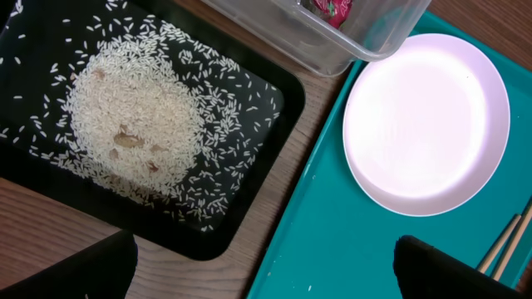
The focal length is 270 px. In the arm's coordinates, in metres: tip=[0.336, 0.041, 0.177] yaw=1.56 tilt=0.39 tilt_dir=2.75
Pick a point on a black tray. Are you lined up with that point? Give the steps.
Black tray: pixel (27, 170)
Where the gripper would land: (238, 166)
Offset right in the image ≈ -0.190 m
Offset up in the image ≈ -0.001 m
Image right, in the arm's axes = (cos(yaw), sin(yaw)) = (cos(1.56), sin(1.56)) = (0.011, 1.000)
Image up, in the arm's axes = (-sin(yaw), cos(yaw)) = (-1.000, 0.011)
Move = offset right * image right + offset up * image up = -0.190 * (0.011, 1.000) + (-0.001) * (-1.000, 0.011) = (-0.001, -0.190) m
Target = tip + move = (0.336, 0.041) + (-0.001, -0.190) = (0.335, -0.149) m
Distance to move = sqrt((-0.001)^2 + (-0.190)^2) = 0.190 m
Lined up (within 0.02 m)? 0.190 >= 0.02, so no
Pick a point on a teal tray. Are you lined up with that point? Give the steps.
Teal tray: pixel (327, 261)
Where the gripper would land: (238, 166)
Offset right in the image ≈ 0.099 m
Offset up in the image ≈ -0.109 m
Image right, in the arm's axes = (cos(yaw), sin(yaw)) = (cos(1.56), sin(1.56)) = (0.011, 1.000)
Image up, in the arm's axes = (-sin(yaw), cos(yaw)) = (-1.000, 0.011)
Move = offset right * image right + offset up * image up = 0.099 * (0.011, 1.000) + (-0.109) * (-1.000, 0.011) = (0.110, 0.098) m
Target = tip + move = (0.336, 0.041) + (0.110, 0.098) = (0.446, 0.139) m
Distance to move = sqrt(0.110^2 + 0.098^2) = 0.147 m
Lined up (within 0.02 m)? 0.147 >= 0.02, so no
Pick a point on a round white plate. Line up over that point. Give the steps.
Round white plate: pixel (427, 115)
Where the gripper would land: (238, 166)
Offset right in the image ≈ 0.204 m
Offset up in the image ≈ 0.054 m
Image right, in the arm's axes = (cos(yaw), sin(yaw)) = (cos(1.56), sin(1.56)) = (0.011, 1.000)
Image up, in the arm's axes = (-sin(yaw), cos(yaw)) = (-1.000, 0.011)
Move = offset right * image right + offset up * image up = 0.204 * (0.011, 1.000) + 0.054 * (-1.000, 0.011) = (-0.052, 0.205) m
Target = tip + move = (0.336, 0.041) + (-0.052, 0.205) = (0.284, 0.246) m
Distance to move = sqrt((-0.052)^2 + 0.205^2) = 0.211 m
Lined up to begin with (within 0.02 m)? 0.211 >= 0.02, so no
